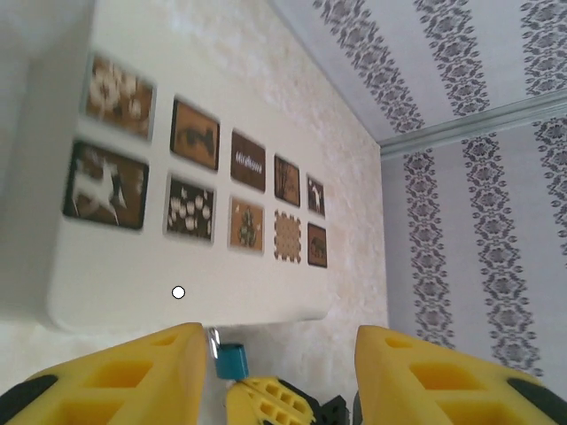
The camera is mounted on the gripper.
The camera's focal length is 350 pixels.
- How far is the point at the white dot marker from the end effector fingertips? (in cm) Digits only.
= 11.2
